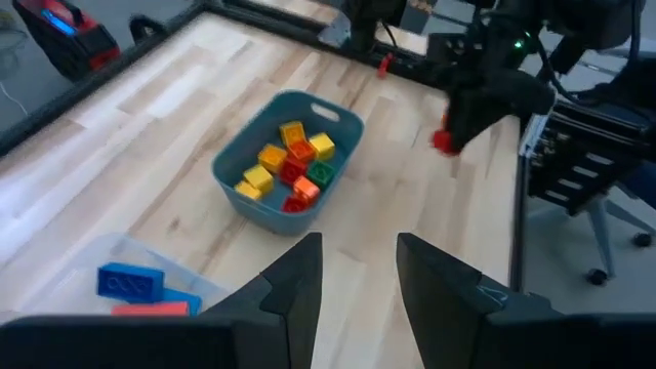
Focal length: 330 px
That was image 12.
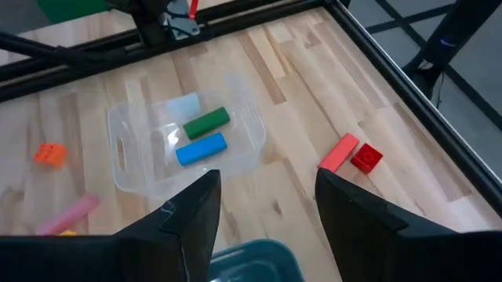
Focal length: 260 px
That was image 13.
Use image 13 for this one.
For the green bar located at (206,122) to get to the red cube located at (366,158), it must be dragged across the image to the right.
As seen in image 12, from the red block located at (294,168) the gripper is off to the right.
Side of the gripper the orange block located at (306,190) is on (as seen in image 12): left
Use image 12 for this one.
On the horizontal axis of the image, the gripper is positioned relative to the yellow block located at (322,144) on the right.
